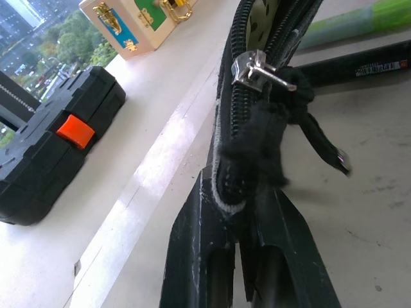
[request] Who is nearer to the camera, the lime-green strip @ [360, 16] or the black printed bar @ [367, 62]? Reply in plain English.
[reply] In the comparison between the lime-green strip @ [360, 16] and the black printed bar @ [367, 62], the closer to the camera is the black printed bar.
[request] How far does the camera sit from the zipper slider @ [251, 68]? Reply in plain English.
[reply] From where the picture was taken, the zipper slider @ [251, 68] is about 0.075 m away.
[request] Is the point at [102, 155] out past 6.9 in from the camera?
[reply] Yes
